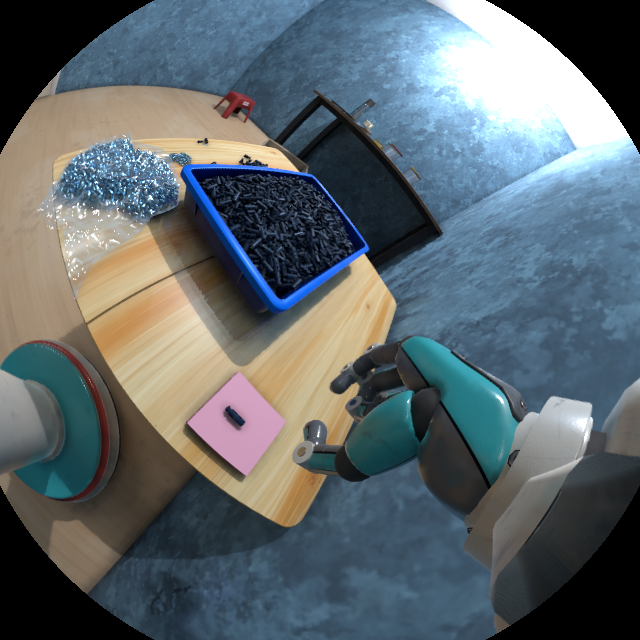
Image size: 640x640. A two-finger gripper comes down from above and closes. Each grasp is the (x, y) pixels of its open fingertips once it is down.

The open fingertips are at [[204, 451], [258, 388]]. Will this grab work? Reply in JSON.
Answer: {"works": true}

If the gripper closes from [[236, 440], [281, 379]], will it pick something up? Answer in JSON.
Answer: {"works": false, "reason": "finger_hits_object"}

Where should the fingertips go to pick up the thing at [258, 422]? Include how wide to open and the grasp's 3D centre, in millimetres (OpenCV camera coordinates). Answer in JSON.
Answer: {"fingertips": [[207, 390], [269, 451]], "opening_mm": 90, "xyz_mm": [-79, 102, 186]}

